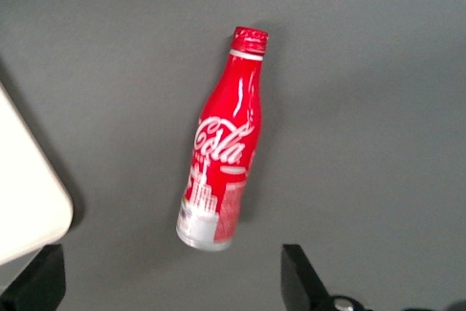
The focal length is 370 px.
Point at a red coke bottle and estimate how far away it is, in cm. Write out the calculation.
Position in the image: (231, 117)
Endpoints: (198, 248), (253, 29)
Apparent size = sqrt((253 - 198)^2 + (248 - 29)^2) = 226 px
Real size ≈ 18.4 cm
Depth = focal length * real size / apparent size = 370 * 18.4 / 226 = 30.1 cm
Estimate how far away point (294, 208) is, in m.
0.345
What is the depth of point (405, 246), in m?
0.349
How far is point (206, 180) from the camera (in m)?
0.296
